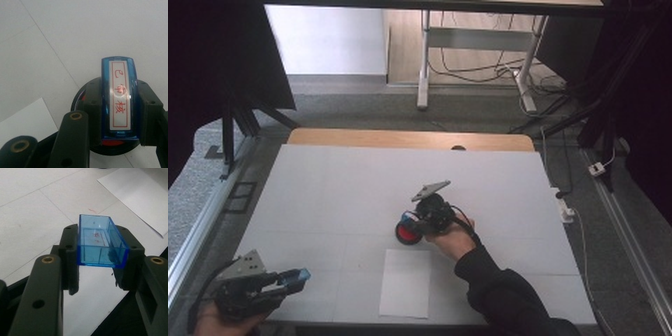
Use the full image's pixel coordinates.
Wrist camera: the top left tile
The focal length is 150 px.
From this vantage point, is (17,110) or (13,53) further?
(13,53)

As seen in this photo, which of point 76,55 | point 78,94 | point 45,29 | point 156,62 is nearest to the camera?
point 78,94

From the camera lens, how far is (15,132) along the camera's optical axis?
152mm

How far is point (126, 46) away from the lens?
0.17m

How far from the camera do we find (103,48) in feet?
0.56

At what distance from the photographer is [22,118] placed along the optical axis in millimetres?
157

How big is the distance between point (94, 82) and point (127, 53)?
7.8cm

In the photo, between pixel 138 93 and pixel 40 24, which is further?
pixel 40 24

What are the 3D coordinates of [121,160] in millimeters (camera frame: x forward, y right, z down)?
(123, 31, 64)

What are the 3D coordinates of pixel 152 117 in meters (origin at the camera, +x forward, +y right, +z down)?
(0.071, 0.034, 0.016)

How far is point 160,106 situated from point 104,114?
29mm

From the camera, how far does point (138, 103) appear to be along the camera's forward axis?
0.08 metres

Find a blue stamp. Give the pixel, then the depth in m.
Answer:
(119,101), 0.082 m

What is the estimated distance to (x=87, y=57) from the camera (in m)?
0.17

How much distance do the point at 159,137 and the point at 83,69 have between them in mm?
110

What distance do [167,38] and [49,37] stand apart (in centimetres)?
13.8

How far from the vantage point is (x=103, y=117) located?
0.08 meters

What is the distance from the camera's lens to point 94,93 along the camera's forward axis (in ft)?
0.28
